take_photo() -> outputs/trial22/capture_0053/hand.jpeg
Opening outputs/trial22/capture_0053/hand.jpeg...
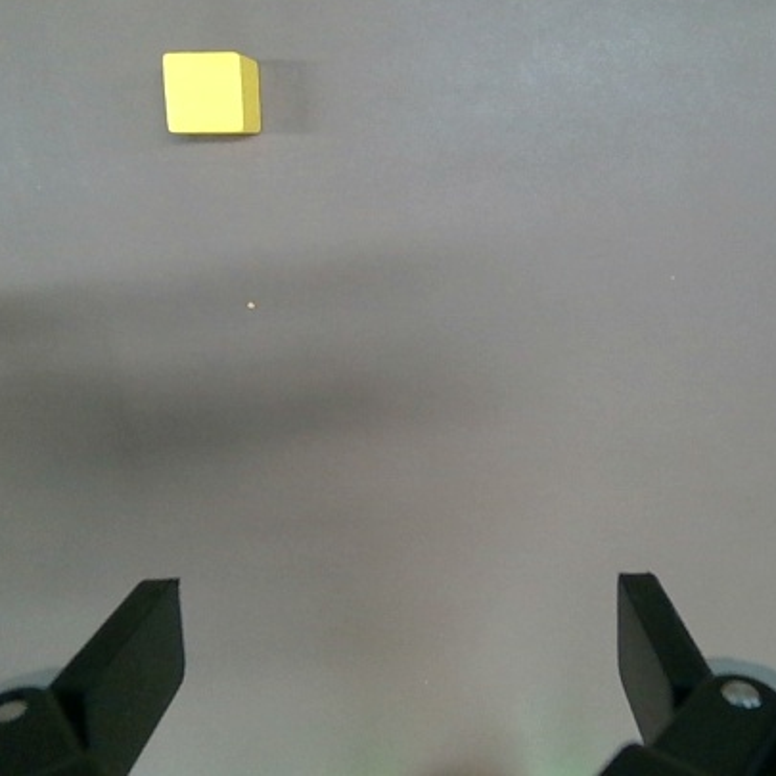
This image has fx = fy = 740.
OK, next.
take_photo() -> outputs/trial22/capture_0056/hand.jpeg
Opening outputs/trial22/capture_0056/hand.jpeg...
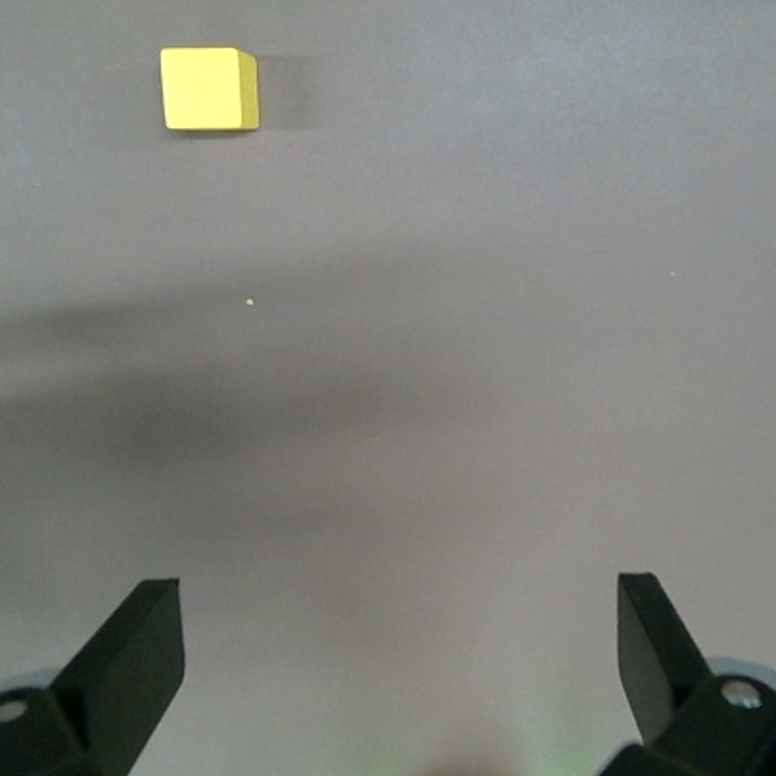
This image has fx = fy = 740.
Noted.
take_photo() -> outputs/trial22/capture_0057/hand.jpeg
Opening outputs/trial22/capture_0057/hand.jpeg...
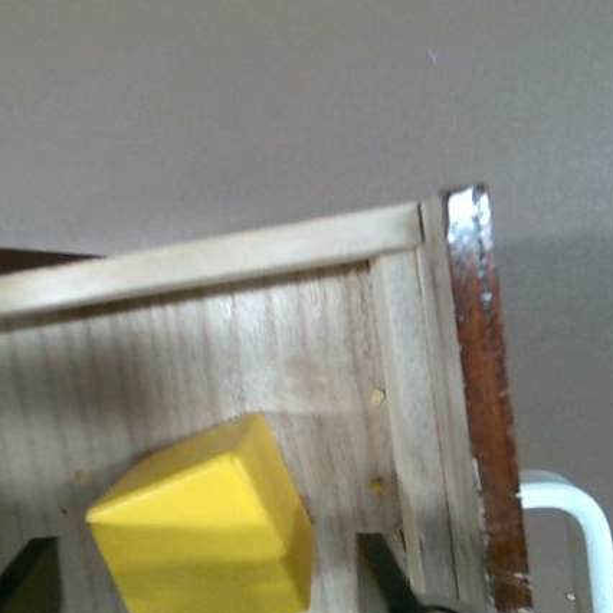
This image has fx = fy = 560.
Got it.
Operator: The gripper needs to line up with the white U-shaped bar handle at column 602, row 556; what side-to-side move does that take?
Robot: 11 cm to the right
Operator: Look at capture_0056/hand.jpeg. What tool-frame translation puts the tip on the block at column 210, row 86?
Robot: 14 cm to the left / 17 cm up / 33 cm forward
